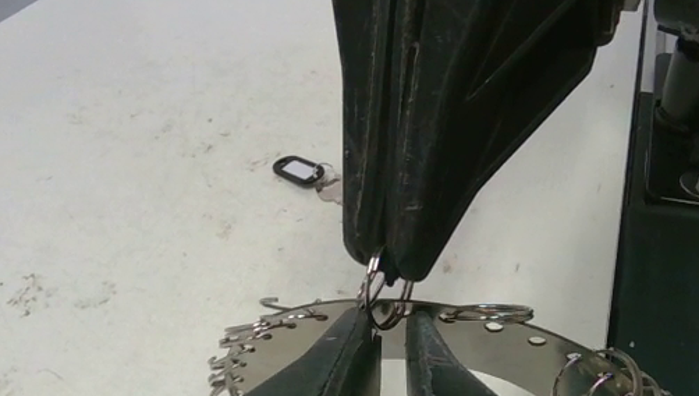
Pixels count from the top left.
Prompt: Checking: how far is pixel <671, 346> from my camera right now, in millimeters? A rough figure will do. Reply in plain English.
Response: Around 299 mm.

Prompt: At what distance from the camera does pixel <173, 31> appear, in millimeters? A rough figure will do. Reply in plain English.
Response: About 687 mm.

Prompt: Depth estimate for pixel <240, 60>, please. In millimeters, please. A rough figure will do. Reply in plain English.
Response: About 615 mm from the camera.

Prompt: Between pixel <142, 262> and pixel <173, 31>, what's the distance, in millimeters? A rough figure will do. Reply in plain English.
Response: It comes to 361 mm.

Prompt: Pixel <120, 346> — depth, in millimeters? A rough figure will do. Reply in plain English.
Response: Roughly 354 mm from the viewpoint.

Prompt: Can you tell how far pixel <10, 304> is from the camera, in millimeters? A rough figure will do. Reply in plain English.
Response: That's 395 mm.

Prompt: how far is pixel <240, 60> from pixel <10, 304> in real life
In millimeters, please. A rough figure will do. Reply in plain English.
Response: roughly 317 mm

Prompt: Quick check: how far is pixel <120, 346> from pixel <268, 287>, in millimeters? A rough figure will do. Reply in plain English.
Response: Somewhere around 90 mm.

